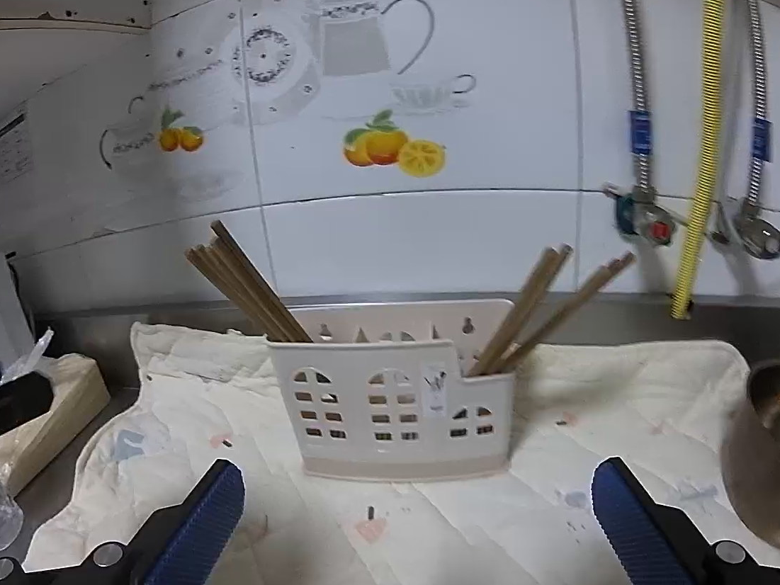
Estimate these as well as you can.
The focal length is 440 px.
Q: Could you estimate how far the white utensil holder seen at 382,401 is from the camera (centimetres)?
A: Somewhere near 33.6 centimetres.
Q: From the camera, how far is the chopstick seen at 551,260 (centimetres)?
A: It's roughly 23.3 centimetres from the lens.
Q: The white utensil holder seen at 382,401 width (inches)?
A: That'd be about 7.3 inches.
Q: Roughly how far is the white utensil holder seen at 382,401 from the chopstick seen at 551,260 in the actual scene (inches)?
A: About 6.8 inches apart.
